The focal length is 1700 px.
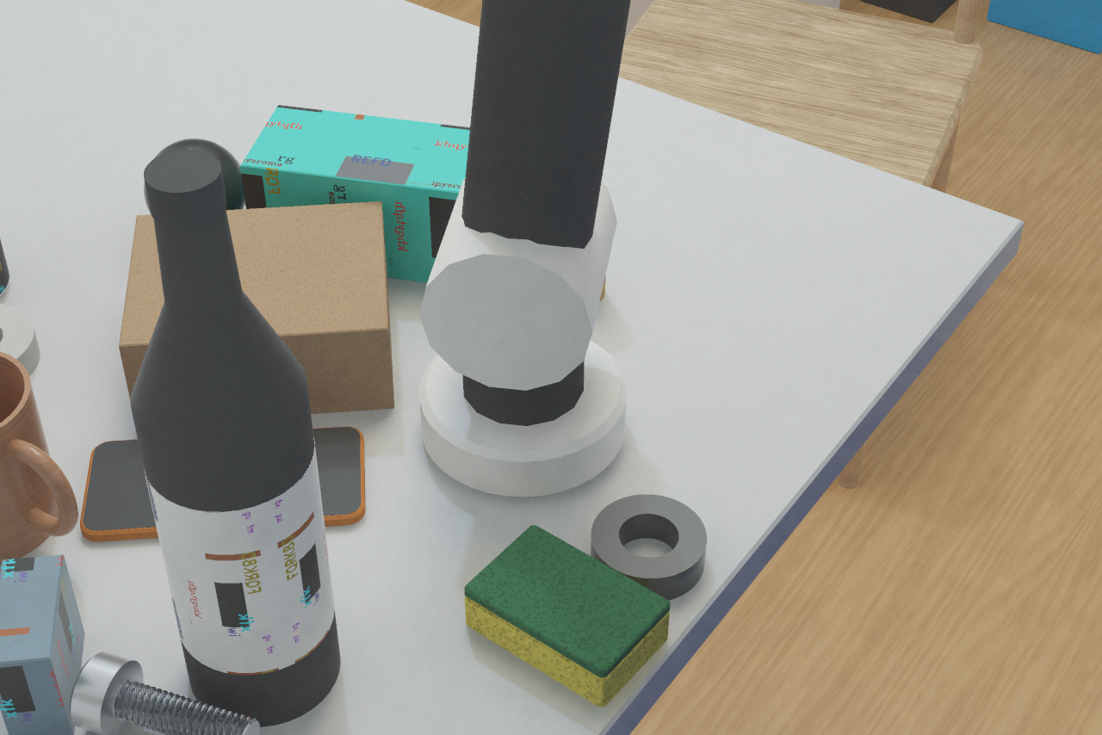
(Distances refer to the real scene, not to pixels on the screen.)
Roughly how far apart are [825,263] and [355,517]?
373 mm

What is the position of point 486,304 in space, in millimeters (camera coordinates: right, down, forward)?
(-33, -32, 871)

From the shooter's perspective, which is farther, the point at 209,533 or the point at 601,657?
the point at 601,657

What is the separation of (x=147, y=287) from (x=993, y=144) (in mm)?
2126

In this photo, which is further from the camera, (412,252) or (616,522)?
(412,252)

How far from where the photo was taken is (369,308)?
0.978 m

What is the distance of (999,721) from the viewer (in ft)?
6.379

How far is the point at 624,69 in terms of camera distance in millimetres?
2146

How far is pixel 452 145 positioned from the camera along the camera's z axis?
3.554ft

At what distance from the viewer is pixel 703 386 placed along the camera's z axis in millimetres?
1021

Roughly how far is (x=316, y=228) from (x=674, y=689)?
1.086m

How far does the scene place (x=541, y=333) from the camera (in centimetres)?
87.8

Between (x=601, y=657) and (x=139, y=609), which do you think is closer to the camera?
(x=601, y=657)

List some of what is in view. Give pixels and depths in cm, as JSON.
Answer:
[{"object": "sponge", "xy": [567, 614], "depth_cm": 84.6}]

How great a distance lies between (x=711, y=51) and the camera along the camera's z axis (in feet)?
7.153

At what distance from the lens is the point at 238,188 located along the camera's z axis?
3.629ft

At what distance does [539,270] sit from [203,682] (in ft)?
0.853

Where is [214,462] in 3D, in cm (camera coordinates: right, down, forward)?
(-14.1, 4.0, 71.3)
